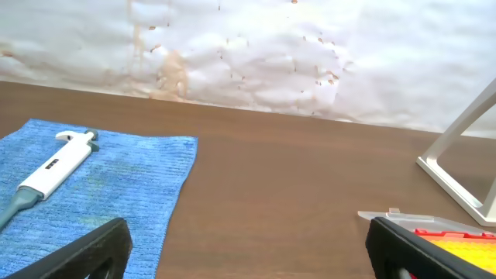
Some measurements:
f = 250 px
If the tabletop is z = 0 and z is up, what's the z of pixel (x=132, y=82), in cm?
It's 3.2 cm up.
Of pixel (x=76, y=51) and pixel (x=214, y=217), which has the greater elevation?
It's pixel (x=76, y=51).
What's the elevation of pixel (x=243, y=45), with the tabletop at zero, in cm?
It's 14.4 cm up.
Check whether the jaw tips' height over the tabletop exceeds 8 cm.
Yes
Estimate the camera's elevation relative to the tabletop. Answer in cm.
The camera is at 24.8 cm.
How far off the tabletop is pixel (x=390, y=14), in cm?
Its height is 24.8 cm.
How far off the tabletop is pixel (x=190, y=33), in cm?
Its height is 15.3 cm.
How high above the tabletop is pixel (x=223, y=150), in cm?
It's 0.0 cm up.
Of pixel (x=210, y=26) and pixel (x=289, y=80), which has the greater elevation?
Pixel (x=210, y=26) is higher.
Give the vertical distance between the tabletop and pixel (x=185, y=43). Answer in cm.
Its height is 13.2 cm.
